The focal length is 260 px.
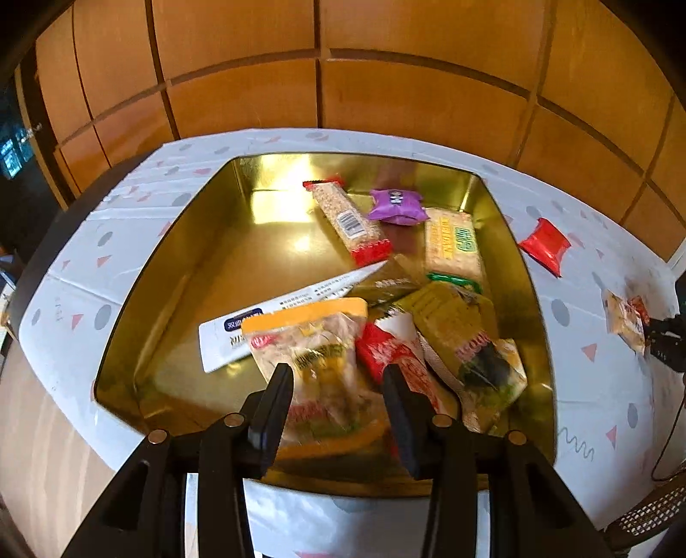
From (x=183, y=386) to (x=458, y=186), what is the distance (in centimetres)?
31.5

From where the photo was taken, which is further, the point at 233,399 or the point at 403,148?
the point at 403,148

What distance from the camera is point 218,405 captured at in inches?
6.04

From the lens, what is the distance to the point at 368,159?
24.4 cm

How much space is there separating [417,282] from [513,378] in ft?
0.334

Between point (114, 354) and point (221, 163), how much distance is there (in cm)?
34.0

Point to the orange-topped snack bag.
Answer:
(317, 356)

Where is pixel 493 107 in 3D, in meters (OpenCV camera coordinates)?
(0.275, -0.337, 0.312)

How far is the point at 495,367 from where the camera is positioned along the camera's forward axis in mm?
133

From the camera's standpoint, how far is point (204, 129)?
1.517ft

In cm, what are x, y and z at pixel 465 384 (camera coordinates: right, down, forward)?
(8.0, 5.3, 14.4)

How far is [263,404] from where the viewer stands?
84 mm

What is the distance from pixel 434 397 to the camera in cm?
14.4

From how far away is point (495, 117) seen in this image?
325 mm

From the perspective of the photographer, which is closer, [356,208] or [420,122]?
[356,208]

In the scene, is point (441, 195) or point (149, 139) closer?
point (441, 195)

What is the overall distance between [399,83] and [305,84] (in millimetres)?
170

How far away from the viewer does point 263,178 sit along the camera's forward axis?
0.273 meters
